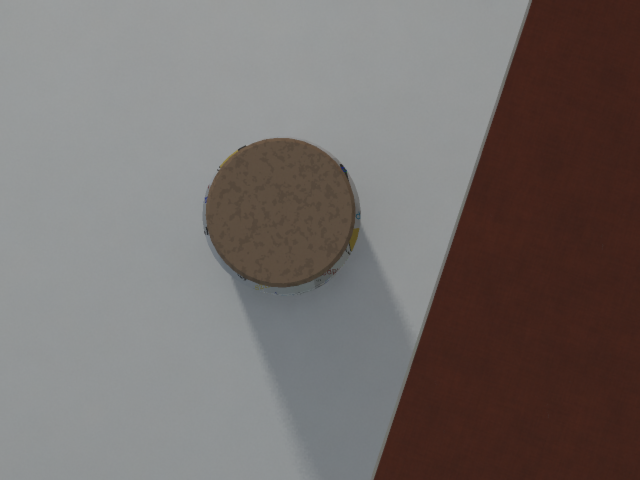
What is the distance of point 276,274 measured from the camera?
0.63 meters

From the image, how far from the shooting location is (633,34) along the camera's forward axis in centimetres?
161.1

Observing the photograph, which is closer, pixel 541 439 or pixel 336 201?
pixel 336 201

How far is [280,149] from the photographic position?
0.63m

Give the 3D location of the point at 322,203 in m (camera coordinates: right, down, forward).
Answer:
(0.001, -0.019, 0.631)

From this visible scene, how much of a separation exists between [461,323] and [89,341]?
2.991 feet

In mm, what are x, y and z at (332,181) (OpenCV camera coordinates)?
(7, -31, 632)

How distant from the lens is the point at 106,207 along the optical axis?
0.74 m

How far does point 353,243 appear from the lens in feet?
2.13

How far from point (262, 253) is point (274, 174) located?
4.3cm

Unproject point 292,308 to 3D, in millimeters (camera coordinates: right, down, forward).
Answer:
(-17, 43, 741)

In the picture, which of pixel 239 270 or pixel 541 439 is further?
pixel 541 439

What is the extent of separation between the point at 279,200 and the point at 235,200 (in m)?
0.02

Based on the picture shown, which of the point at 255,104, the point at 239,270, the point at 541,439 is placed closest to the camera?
the point at 239,270

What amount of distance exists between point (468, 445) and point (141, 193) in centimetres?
93.8

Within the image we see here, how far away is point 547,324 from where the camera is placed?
158.7 centimetres

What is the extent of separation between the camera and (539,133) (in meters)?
1.60

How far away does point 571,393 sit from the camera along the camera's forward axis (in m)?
1.58

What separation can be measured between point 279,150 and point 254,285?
2.96 inches

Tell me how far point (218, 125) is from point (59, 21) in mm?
121

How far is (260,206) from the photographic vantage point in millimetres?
631

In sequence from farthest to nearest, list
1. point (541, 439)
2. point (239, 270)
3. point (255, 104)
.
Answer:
1. point (541, 439)
2. point (255, 104)
3. point (239, 270)

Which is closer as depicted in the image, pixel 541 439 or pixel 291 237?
pixel 291 237
